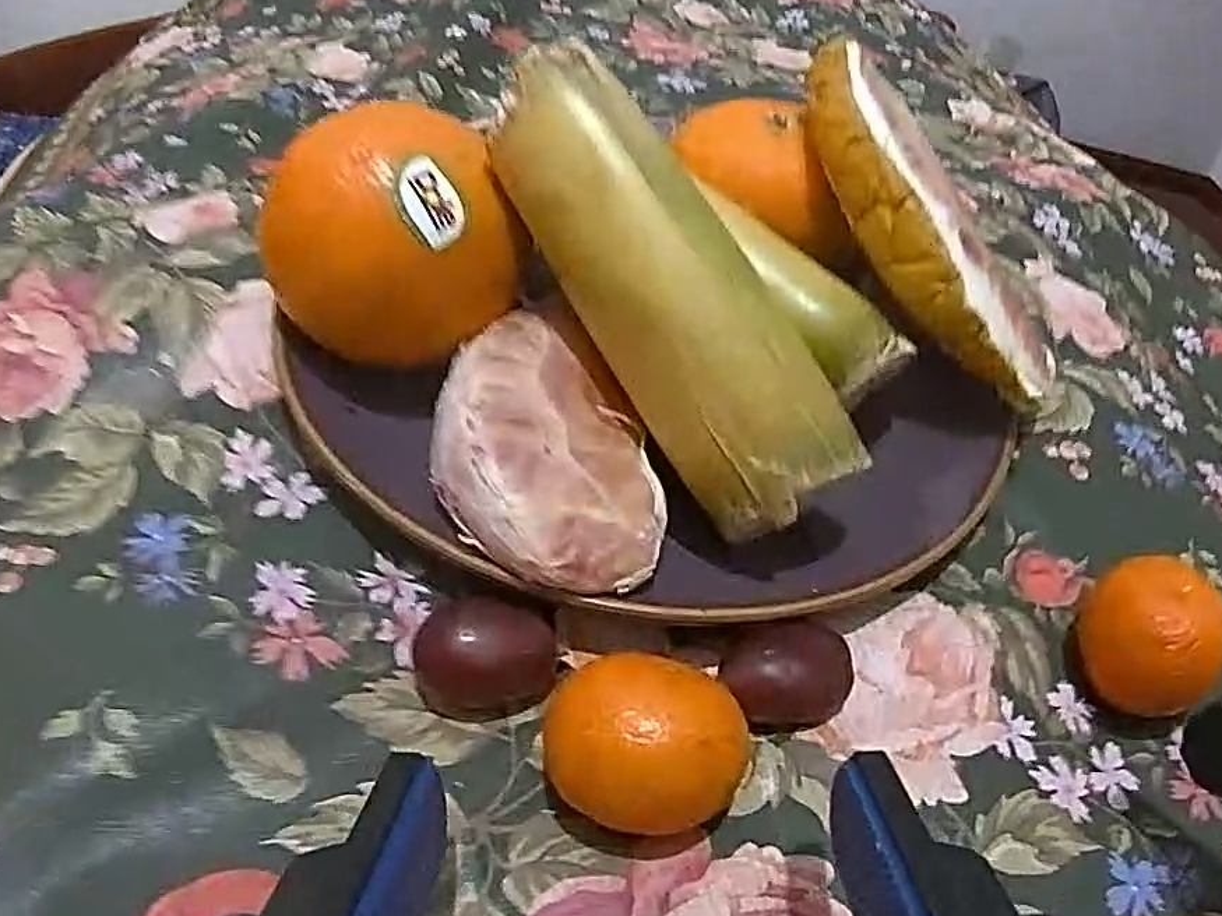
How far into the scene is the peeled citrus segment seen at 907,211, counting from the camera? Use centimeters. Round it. Approximately 19 cm.
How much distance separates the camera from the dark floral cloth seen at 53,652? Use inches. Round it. About 5 in from the camera.
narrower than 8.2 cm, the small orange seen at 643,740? yes
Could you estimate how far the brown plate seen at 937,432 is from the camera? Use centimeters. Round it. 21 cm, roughly.
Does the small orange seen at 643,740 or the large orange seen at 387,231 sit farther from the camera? The large orange, by depth.
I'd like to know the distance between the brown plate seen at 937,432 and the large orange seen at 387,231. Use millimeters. Close to 142 mm.
